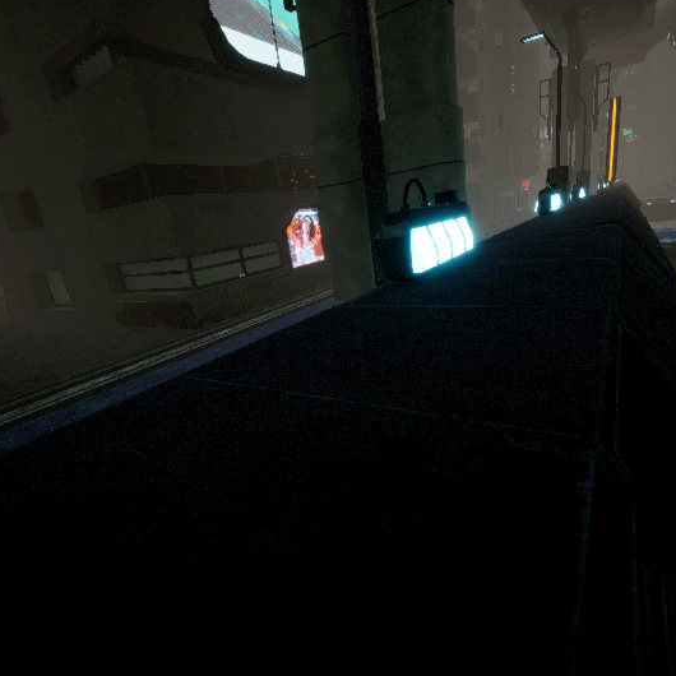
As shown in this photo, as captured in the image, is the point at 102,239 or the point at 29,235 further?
the point at 29,235

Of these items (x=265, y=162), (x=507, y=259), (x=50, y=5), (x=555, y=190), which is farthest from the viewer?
(x=265, y=162)

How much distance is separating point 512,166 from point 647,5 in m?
14.3

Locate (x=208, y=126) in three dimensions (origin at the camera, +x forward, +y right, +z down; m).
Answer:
(11.39, -3.55, -5.81)

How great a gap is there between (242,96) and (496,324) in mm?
13485

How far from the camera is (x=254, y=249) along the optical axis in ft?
44.2

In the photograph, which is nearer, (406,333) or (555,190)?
(406,333)

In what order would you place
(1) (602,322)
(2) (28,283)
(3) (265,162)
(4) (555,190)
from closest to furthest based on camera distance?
1. (1) (602,322)
2. (4) (555,190)
3. (3) (265,162)
4. (2) (28,283)

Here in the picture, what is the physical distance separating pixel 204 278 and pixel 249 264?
6.05 ft

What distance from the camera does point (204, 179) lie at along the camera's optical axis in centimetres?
1295

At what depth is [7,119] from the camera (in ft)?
48.1

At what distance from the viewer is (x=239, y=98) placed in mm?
12235

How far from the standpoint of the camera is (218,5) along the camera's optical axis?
1118 centimetres

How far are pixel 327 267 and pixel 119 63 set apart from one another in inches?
340

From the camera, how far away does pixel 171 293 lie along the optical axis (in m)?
11.6

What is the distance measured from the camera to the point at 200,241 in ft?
37.1

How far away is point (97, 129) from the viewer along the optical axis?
435 inches

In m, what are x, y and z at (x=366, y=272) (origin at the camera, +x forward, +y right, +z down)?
(6.18, 0.44, -1.00)

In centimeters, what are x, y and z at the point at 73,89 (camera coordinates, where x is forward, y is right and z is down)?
(1190, -755, -710)

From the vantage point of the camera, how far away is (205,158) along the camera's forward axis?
11.9 meters

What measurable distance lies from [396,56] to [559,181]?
10426 mm

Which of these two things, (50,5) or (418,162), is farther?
(50,5)

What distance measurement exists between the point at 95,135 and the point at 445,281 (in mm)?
12490
